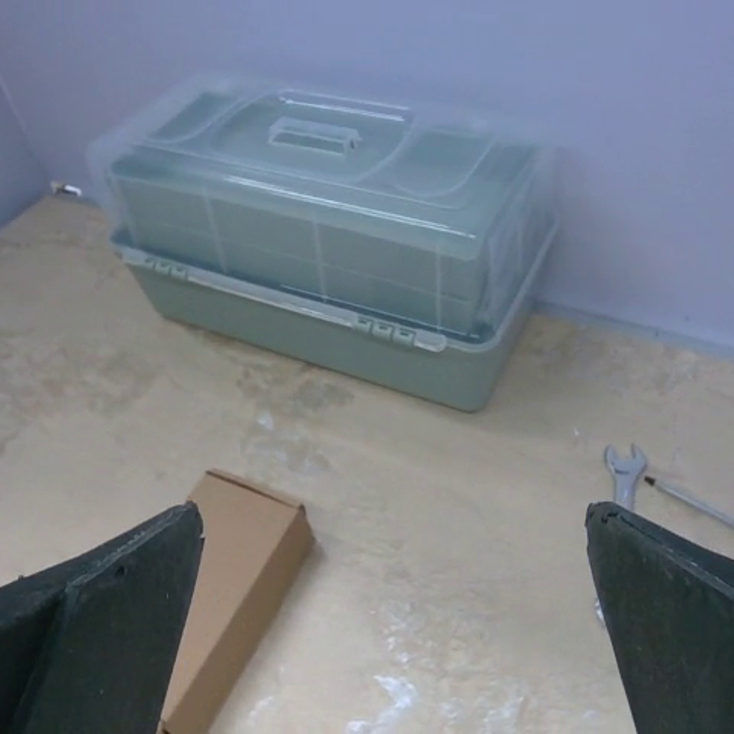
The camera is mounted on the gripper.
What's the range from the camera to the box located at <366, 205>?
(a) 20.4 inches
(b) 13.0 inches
a
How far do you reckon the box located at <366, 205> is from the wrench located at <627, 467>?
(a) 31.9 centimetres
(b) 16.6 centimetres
a
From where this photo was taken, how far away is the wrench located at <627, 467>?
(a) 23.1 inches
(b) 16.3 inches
a
